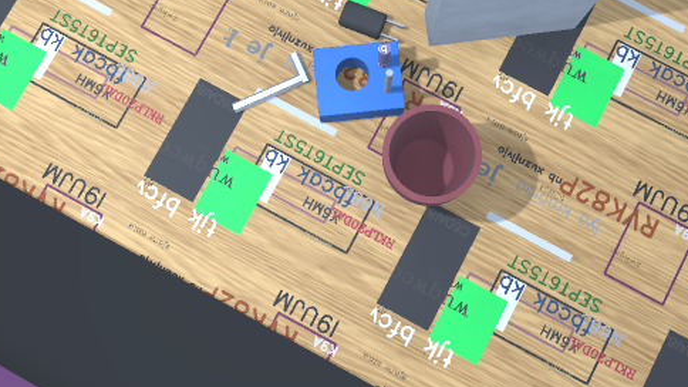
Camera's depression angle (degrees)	85
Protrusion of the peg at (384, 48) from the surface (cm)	4.8
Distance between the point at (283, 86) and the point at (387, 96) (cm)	8.9
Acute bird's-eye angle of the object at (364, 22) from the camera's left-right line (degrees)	22
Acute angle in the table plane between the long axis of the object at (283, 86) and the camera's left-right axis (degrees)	24
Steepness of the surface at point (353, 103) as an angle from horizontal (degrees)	0
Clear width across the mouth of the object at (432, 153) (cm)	6.3
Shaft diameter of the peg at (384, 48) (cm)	1.0
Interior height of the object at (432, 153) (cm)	8.8
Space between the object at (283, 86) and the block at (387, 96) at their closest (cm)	0.4
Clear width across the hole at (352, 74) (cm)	2.7
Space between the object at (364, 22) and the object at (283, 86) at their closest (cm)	4.1
